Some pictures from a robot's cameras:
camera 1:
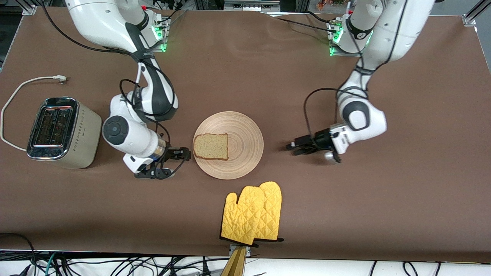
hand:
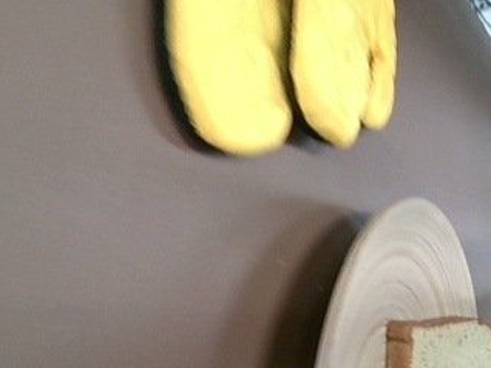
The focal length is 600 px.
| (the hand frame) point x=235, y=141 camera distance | 26.7 cm |
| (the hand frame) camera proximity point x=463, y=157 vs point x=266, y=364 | point x=266, y=364 |
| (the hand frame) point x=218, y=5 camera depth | 26.2 cm |
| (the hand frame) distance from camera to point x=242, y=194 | 29.5 cm |
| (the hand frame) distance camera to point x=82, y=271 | 21.2 cm |
